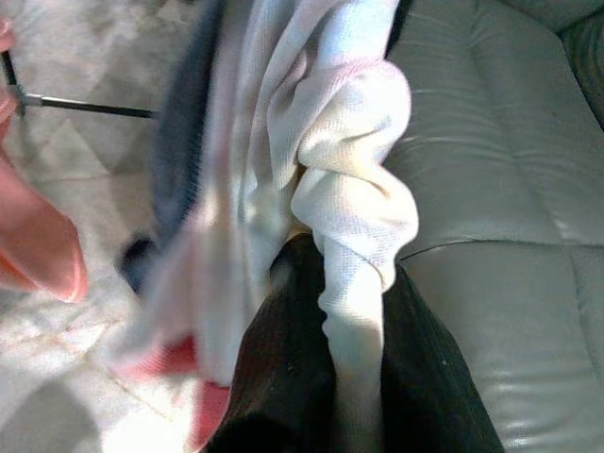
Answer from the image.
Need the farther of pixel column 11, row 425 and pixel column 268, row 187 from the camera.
pixel column 11, row 425

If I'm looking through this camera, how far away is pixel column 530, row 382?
about 39.1 cm

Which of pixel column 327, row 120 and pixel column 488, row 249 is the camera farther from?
pixel column 488, row 249

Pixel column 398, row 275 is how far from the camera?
about 6.8 cm

